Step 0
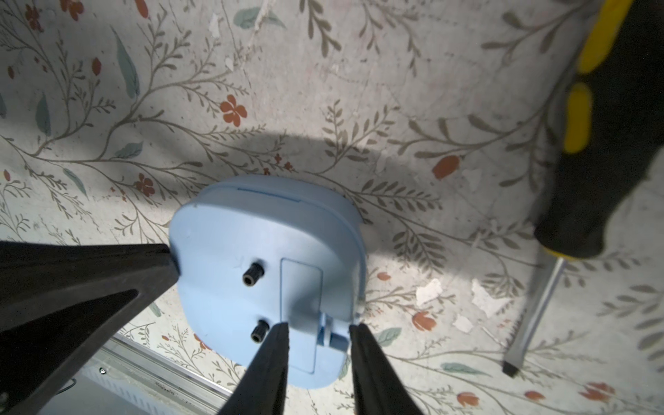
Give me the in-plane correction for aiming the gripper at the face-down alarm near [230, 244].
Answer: left 4.0 cm, up 2.8 cm
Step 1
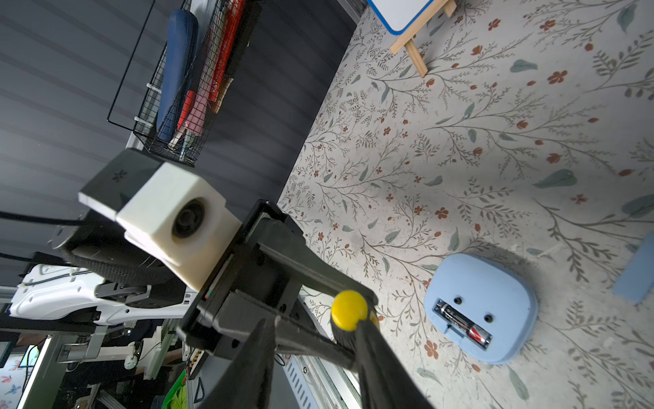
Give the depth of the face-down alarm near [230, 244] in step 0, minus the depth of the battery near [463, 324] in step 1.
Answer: -14.8 cm
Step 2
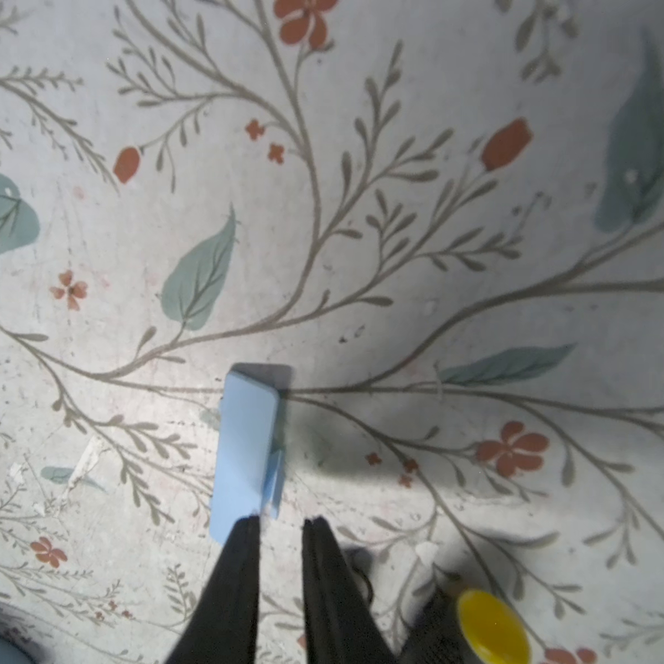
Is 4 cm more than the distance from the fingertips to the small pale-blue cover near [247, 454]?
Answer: yes
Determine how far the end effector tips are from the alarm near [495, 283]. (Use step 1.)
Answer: 23.5 cm
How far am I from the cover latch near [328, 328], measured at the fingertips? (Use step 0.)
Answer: 0.9 cm
